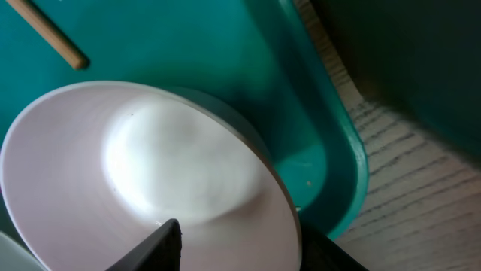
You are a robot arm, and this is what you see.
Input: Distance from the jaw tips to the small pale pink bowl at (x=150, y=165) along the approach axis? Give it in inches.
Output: 1.5in more.
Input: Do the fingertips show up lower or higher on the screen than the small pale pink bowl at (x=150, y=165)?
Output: In the photo, the fingertips appear lower than the small pale pink bowl at (x=150, y=165).
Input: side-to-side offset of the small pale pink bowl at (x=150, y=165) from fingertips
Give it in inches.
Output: Should be 1.8in to the left.
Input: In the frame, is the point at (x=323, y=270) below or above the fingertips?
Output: The point at (x=323, y=270) appears below the fingertips in the frame.
